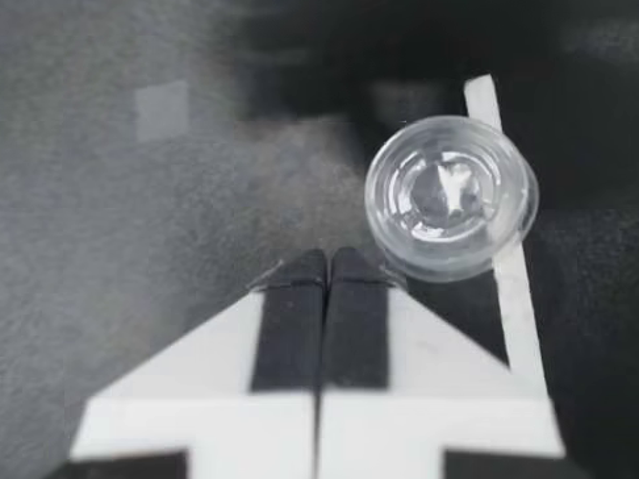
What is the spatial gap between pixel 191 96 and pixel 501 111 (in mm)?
107

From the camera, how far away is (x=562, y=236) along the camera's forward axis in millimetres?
250

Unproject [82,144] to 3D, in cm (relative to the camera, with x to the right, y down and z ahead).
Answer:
(-8.5, -3.4, 30.1)

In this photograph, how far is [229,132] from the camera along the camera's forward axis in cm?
28.8

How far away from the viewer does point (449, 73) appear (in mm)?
276

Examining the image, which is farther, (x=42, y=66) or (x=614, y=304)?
(x=42, y=66)

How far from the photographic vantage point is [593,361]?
236 mm

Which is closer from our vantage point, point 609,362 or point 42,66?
point 609,362

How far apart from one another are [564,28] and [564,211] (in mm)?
63

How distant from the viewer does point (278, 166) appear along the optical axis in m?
0.279

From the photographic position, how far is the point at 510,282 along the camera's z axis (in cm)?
24.9

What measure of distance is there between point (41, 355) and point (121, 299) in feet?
0.106

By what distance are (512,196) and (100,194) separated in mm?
139

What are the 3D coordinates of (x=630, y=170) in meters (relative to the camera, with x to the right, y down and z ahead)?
(0.093, -0.021, 0.252)

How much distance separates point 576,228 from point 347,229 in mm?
69

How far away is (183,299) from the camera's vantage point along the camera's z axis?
0.270 meters

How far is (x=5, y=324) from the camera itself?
0.921 ft

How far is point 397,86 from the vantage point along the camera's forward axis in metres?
0.279

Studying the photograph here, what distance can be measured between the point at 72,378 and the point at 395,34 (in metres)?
0.156

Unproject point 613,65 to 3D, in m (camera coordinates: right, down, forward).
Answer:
(0.092, -0.055, 0.266)
